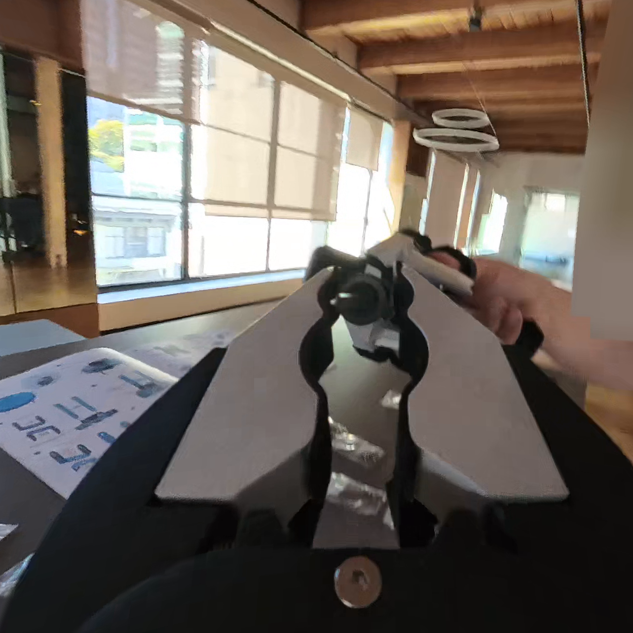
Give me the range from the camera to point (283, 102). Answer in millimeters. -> 4814 mm
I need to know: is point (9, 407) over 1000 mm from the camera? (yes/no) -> no
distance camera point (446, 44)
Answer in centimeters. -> 453.9 cm
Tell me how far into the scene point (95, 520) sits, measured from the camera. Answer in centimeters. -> 6.7 cm
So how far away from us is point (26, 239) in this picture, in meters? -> 2.734 m
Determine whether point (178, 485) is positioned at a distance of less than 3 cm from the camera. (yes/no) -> no
